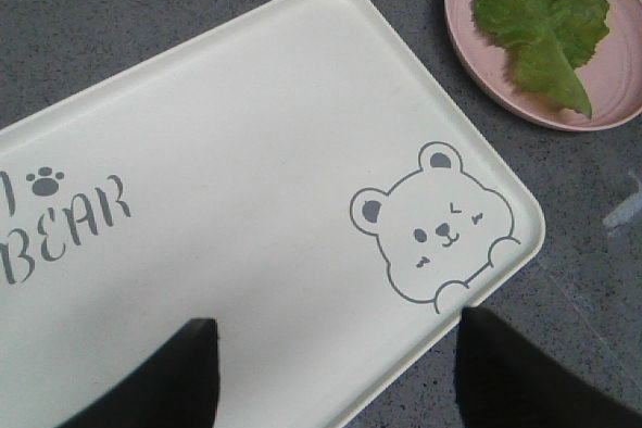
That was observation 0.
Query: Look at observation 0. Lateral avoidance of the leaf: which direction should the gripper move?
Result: left
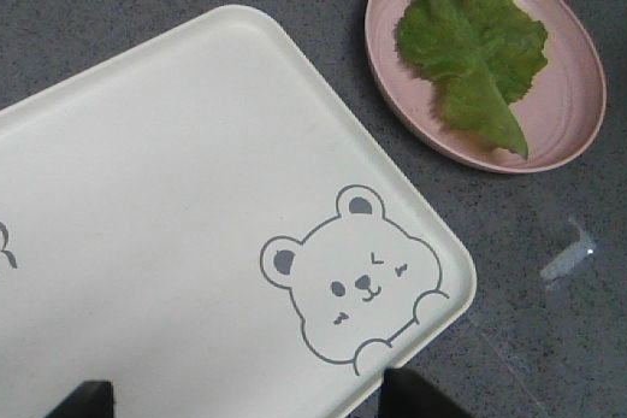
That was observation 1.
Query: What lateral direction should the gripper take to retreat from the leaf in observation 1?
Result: left
